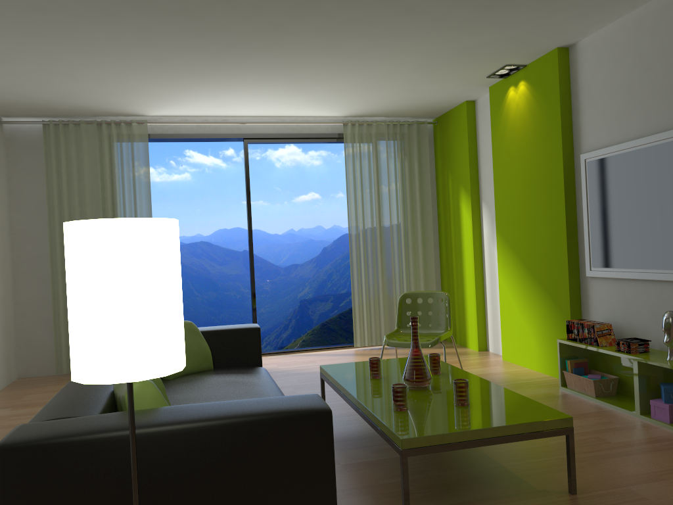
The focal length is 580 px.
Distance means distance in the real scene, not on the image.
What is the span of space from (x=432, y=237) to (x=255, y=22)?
370cm

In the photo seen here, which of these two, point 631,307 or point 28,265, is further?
point 28,265

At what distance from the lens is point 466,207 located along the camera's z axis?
621cm

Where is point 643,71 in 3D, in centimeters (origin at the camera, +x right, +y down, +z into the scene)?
(202, -119, 384)

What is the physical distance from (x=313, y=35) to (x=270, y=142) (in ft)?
8.52

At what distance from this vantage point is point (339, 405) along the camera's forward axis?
428 centimetres

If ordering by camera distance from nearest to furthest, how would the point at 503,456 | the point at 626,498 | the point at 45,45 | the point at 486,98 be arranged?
the point at 626,498 < the point at 503,456 < the point at 45,45 < the point at 486,98

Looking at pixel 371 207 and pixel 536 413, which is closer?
pixel 536 413

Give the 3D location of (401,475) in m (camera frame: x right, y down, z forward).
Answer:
(0.27, 0.92, 2.42)

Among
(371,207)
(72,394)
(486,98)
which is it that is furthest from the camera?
(371,207)

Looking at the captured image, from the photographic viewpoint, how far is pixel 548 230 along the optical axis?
479 centimetres

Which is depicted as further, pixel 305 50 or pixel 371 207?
pixel 371 207

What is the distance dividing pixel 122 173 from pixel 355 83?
103 inches

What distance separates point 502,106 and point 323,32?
7.06 ft

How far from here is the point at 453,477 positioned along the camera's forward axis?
2.85m

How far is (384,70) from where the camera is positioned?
16.2 feet

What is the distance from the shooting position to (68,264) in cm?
144

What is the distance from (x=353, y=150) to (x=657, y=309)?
374 centimetres

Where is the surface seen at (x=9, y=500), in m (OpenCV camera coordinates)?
(-0.95, 0.72, 1.69)

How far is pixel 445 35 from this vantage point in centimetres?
418

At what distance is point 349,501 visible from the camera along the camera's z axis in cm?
264

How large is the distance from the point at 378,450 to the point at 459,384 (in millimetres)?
741

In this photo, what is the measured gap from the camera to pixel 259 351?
416 centimetres
